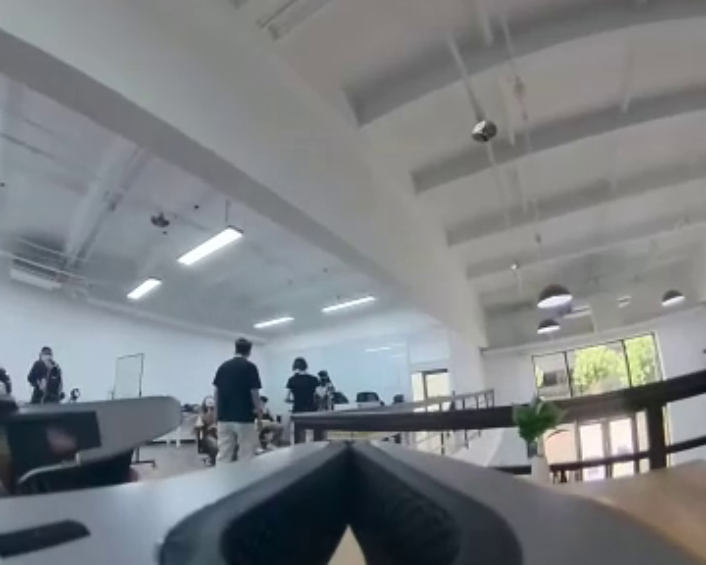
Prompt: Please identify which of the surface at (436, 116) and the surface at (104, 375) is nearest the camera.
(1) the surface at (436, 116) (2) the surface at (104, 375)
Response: 1

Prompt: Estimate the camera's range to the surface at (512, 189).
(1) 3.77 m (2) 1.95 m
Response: 1

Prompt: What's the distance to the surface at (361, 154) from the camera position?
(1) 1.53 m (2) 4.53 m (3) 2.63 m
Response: 3

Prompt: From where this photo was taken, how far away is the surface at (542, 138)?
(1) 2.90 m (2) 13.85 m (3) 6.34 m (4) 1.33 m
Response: 1

